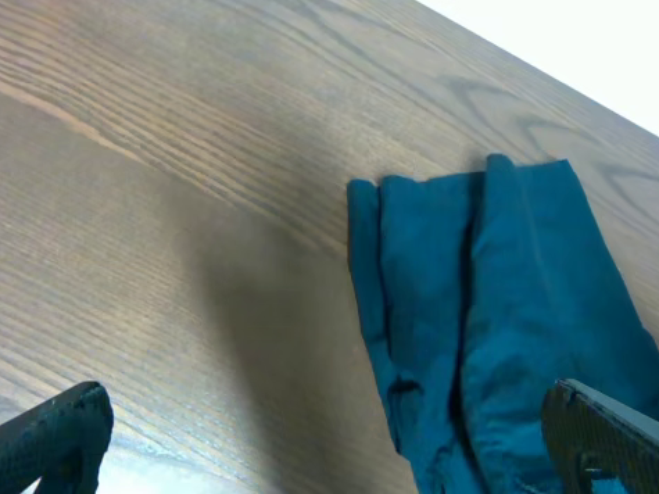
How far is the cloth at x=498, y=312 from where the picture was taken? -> 39cm
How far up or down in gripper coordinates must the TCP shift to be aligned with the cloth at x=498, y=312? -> 15cm down
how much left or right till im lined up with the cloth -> 15cm to the right
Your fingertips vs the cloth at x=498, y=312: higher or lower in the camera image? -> lower
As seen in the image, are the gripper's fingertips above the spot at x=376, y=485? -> yes
